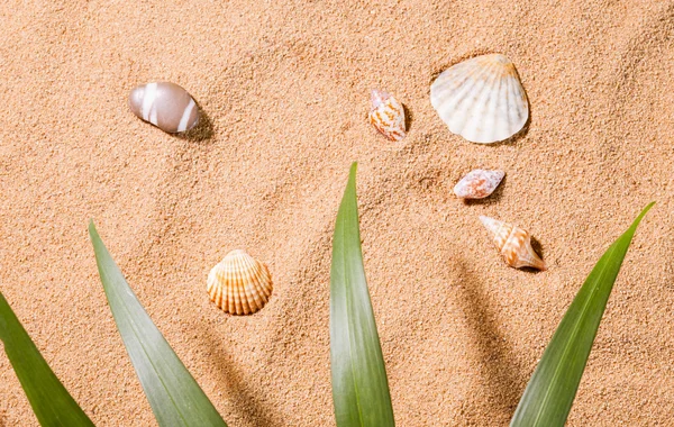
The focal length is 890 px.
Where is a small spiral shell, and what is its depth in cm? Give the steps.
Pixel: (513, 244)
Edges: (481, 216), (544, 270)
Apparent size = √((544 - 481)² + (270 - 216)²) = 83 px
True size ≈ 4.0 cm
Distance from the camera = focal length × true size / apparent size = 890 × 4.0 / 83 = 42.9 cm
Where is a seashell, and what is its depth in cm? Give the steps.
Pixel: (481, 99)
Edges: (431, 84), (528, 112)
Apparent size = √((528 - 431)² + (112 - 84)²) = 101 px
True size ≈ 4.9 cm
Distance from the camera = focal length × true size / apparent size = 890 × 4.9 / 101 = 43.2 cm
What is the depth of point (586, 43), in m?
0.442
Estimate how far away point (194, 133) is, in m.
0.436
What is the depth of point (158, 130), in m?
0.436
